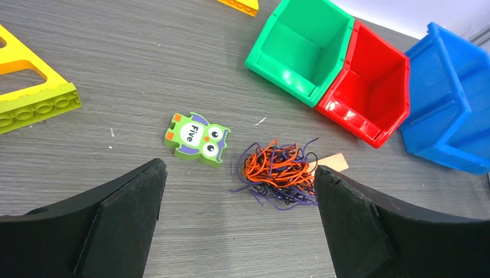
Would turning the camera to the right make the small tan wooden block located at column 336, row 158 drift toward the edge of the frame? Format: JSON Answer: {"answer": "no"}
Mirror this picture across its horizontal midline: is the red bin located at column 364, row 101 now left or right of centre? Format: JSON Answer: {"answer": "right"}
